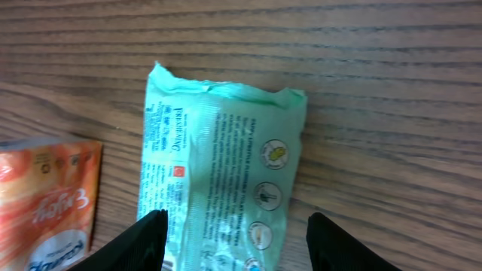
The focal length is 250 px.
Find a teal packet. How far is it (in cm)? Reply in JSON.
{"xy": [223, 126], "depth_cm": 10.5}
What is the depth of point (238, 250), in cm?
11.2
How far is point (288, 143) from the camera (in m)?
0.104
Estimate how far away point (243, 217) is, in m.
0.111
